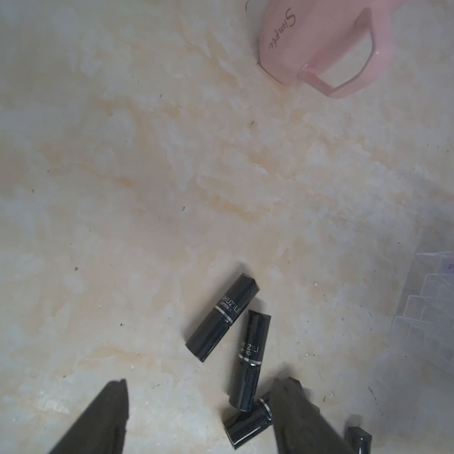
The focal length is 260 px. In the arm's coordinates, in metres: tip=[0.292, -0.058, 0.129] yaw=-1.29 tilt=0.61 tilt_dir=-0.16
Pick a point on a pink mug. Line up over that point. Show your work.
Pink mug: pixel (311, 31)
Where the gripper would land: (150, 320)
Gap right in the picture ~ 0.098 m
Gap up in the picture ~ 0.193 m
Picture right, in the arm's axes = (cos(yaw), sin(yaw)) = (cos(-1.29), sin(-1.29)) = (0.277, -0.961)
Picture up, in the arm's axes = (-sin(yaw), cos(yaw)) = (0.961, 0.277)
Move = gap right * picture right + gap up * picture up = 0.098 * (0.277, -0.961) + 0.193 * (0.961, 0.277) = (0.213, -0.041) m
Goal = tip + move = (0.292, -0.058) + (0.213, -0.041) = (0.505, -0.099) m
Length of the move = sqrt(0.213**2 + (-0.041)**2) = 0.217 m
Already lined up (within 0.02 m)? 0.217 >= 0.02, so no
